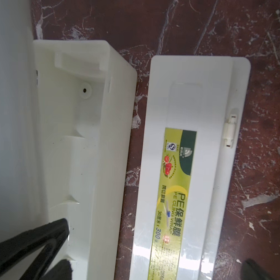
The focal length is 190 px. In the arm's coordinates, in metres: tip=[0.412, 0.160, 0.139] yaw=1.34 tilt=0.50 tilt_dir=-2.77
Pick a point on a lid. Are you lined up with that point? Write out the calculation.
Lid: pixel (183, 183)
Spot straight below the gripper: (184, 212)
Gap right in the image ≈ -0.001 m
Gap up in the image ≈ 0.026 m
Image right, in the arm's axes = (cos(yaw), sin(yaw)) = (cos(1.34), sin(1.34)) = (0.229, 0.973)
Image up, in the arm's axes = (-sin(yaw), cos(yaw)) = (-0.973, 0.229)
Move = gap right × image right + gap up × image up = -0.001 × (0.229, 0.973) + 0.026 × (-0.973, 0.229) = (-0.026, 0.005) m
Goal = tip + move = (0.412, 0.160) + (-0.026, 0.005) = (0.386, 0.165) m
Distance to move = √((-0.026)² + 0.005²) = 0.026 m
Lined up (within 0.02 m)? 0.026 ≥ 0.02, so no
